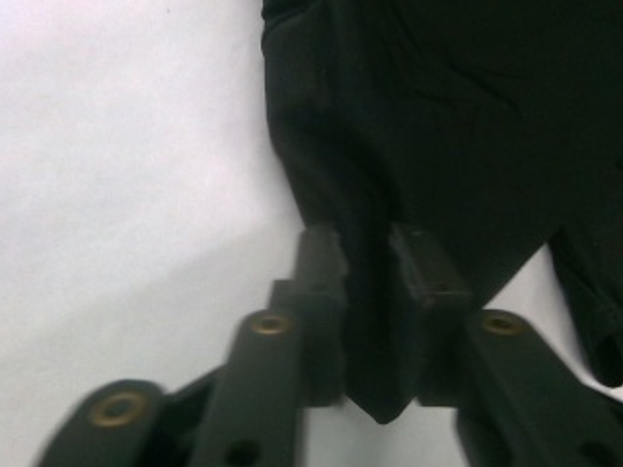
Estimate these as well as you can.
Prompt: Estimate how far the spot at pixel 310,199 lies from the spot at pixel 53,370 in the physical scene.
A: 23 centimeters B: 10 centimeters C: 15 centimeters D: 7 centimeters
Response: D

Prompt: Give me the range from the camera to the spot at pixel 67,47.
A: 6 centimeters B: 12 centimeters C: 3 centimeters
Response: B

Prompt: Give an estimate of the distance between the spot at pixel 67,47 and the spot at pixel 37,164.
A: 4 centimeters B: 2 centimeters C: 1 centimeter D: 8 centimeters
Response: A

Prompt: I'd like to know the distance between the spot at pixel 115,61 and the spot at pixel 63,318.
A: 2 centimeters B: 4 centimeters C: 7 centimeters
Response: C

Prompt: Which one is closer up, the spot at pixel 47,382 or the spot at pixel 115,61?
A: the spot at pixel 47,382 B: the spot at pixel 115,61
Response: A

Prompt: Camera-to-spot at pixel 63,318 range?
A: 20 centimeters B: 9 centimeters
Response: B

